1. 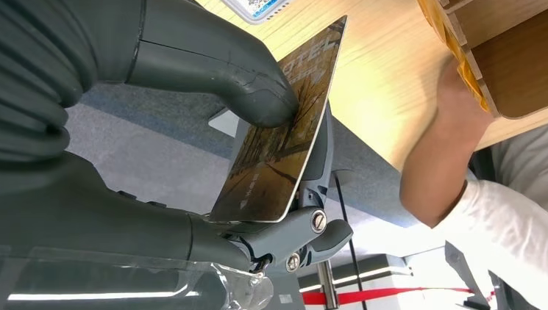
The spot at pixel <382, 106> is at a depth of 39.9 cm.
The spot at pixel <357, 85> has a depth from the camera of 36.1 cm.
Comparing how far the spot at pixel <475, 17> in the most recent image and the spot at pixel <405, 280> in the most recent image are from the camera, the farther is the spot at pixel <405, 280> in the most recent image.
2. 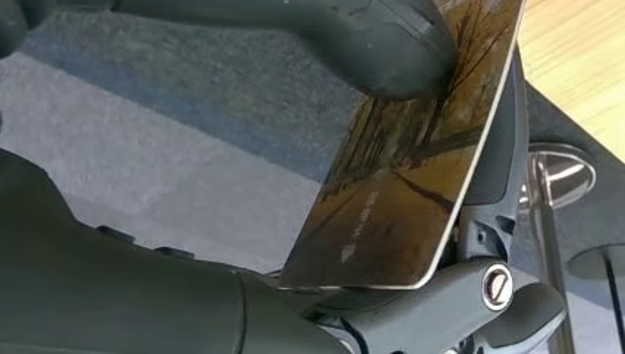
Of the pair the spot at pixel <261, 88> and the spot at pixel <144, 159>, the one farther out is the spot at pixel <144, 159>.
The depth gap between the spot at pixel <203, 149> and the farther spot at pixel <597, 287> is 63.1 cm.
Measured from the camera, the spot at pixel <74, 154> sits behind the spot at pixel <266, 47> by 37.2 cm.
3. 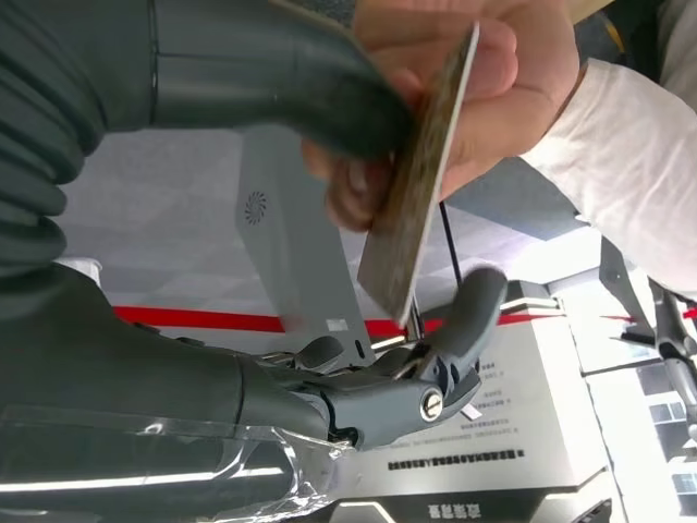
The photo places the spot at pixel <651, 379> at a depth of 485.0 cm.
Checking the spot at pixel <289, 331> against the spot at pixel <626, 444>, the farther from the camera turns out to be the spot at pixel <626, 444>.
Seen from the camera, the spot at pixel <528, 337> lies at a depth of 518.5 cm.
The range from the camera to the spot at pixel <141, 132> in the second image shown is 166.8 cm.
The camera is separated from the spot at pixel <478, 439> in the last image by 546.5 cm.
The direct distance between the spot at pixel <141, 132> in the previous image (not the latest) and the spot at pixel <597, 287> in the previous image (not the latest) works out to 177.2 cm.
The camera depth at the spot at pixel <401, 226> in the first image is 393.0 cm.
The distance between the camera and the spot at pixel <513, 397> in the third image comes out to 523.5 cm.
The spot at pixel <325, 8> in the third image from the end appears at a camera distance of 27.3 cm.
